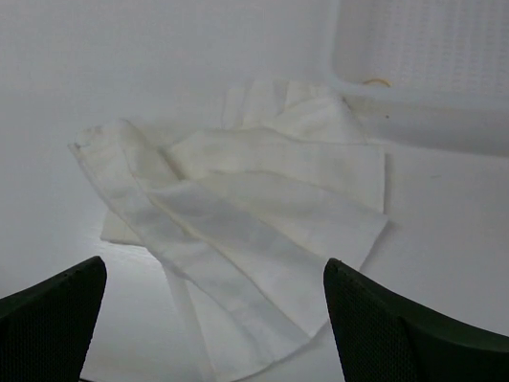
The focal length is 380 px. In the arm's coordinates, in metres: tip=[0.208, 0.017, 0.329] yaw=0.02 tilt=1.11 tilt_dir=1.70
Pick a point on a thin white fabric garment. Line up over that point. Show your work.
Thin white fabric garment: pixel (287, 114)
Spot straight below the gripper: (277, 291)
Gap right in the picture ≈ 0.017 m
Gap up in the picture ≈ 0.228 m
Picture right, in the arm's axes = (cos(yaw), sin(yaw)) = (cos(0.02), sin(0.02)) = (1.000, 0.020)
Picture up, in the arm's axes = (-sin(yaw), cos(yaw)) = (-0.020, 1.000)
Move = gap right * picture right + gap up * picture up = 0.017 * (1.000, 0.020) + 0.228 * (-0.020, 1.000) = (0.012, 0.228) m
Target = tip + move = (0.208, 0.017) + (0.012, 0.228) = (0.220, 0.245) m
Length of the move = sqrt(0.012^2 + 0.228^2) = 0.228 m
Lined up already (within 0.02 m)? 0.228 >= 0.02, so no
